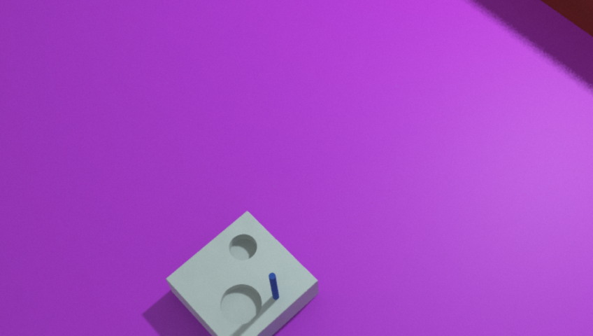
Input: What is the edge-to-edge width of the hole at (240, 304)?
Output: about 37 mm
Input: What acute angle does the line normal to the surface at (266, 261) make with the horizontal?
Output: about 90 degrees
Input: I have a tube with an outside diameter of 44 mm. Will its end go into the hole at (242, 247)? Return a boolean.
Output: false
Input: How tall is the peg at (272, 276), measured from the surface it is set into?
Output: about 51 mm
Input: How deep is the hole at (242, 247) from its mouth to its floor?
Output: about 11 mm
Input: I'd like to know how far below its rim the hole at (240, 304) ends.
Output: about 8 mm
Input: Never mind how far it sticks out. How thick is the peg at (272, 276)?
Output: about 6 mm
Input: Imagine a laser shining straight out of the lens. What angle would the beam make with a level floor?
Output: about 61 degrees
